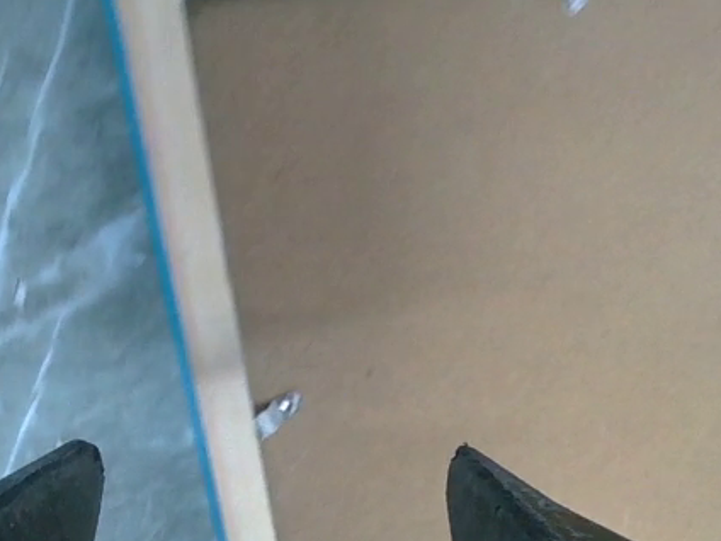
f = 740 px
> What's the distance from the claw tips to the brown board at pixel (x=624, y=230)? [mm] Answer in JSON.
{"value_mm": 158}
